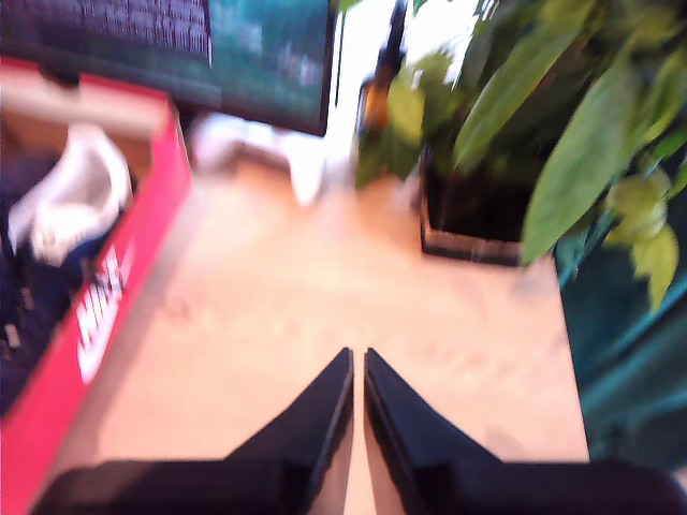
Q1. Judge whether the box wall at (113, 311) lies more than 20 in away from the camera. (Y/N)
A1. N.

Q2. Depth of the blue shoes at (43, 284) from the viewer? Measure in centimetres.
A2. 37 cm.

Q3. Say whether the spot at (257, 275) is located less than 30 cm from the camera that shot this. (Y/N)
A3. N.

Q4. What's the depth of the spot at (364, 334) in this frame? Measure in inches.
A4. 18 in.

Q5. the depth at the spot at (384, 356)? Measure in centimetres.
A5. 46 cm.

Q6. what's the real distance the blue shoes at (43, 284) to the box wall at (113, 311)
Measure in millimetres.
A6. 59 mm.

